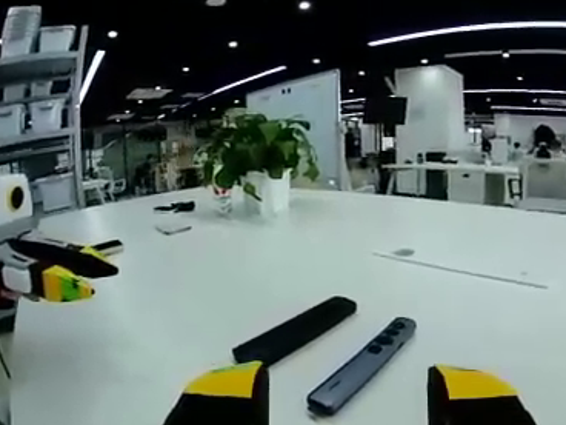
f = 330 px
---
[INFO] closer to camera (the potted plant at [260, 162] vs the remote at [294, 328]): remote
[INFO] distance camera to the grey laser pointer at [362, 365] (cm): 24
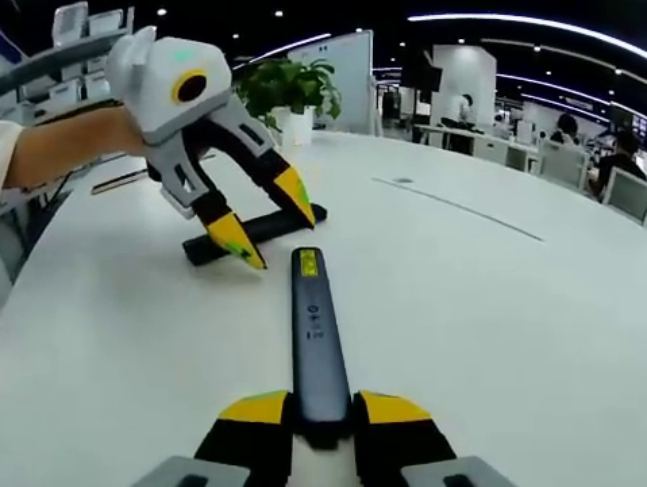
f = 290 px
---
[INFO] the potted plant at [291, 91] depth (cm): 72
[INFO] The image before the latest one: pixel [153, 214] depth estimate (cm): 110
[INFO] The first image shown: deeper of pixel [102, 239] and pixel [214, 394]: pixel [102, 239]
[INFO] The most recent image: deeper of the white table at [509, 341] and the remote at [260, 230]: remote
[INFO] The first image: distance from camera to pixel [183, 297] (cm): 42
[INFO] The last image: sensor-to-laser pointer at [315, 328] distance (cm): 15
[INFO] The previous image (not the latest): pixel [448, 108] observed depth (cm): 488
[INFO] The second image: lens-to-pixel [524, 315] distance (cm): 17
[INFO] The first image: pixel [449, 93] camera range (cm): 491
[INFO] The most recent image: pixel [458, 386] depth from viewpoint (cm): 12
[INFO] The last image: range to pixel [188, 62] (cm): 14
